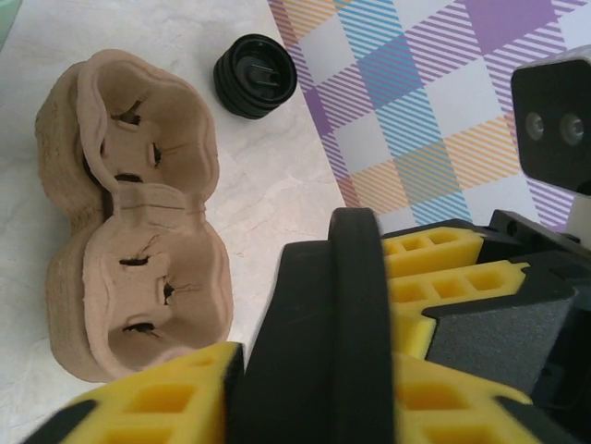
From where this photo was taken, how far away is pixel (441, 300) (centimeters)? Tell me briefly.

Roughly 10.2 cm from the viewpoint.

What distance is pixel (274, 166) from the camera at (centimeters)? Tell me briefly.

50.1 cm or so.

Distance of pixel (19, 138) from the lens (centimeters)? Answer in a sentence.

Its depth is about 27.8 cm.

